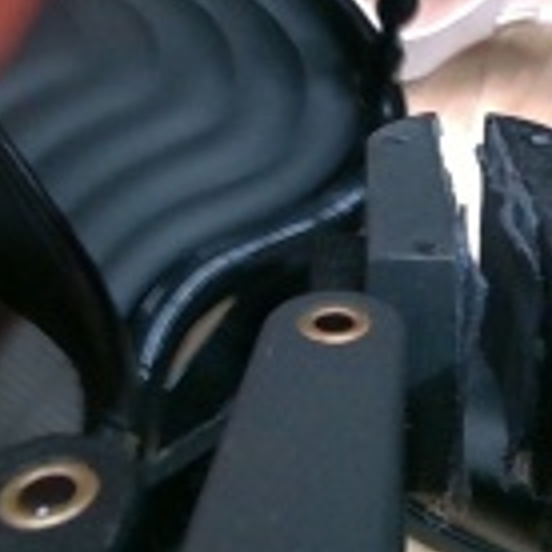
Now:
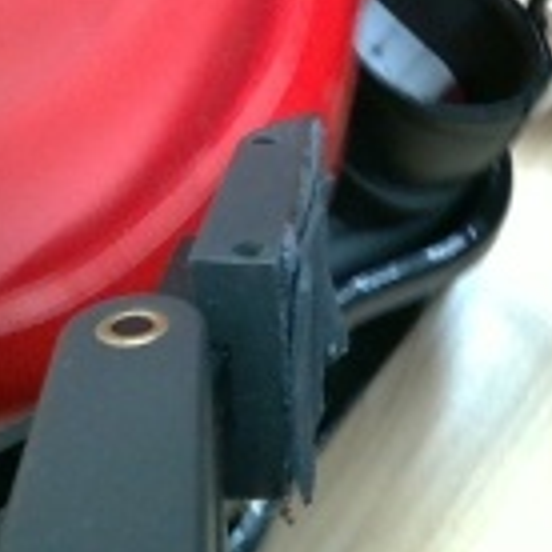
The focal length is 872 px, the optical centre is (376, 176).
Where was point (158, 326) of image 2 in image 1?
on the gripper
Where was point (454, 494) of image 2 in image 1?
hidden
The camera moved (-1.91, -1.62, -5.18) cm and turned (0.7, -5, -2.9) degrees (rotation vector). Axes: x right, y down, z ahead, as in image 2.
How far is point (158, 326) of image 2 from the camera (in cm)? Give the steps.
Same point in image 1: it moves with the camera, so can't triangulate
Depth by eye ≈ 7.1 cm
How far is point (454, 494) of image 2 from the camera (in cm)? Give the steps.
Same point in image 1: hidden, so can't triangulate
Depth by eye ≈ 40.8 cm
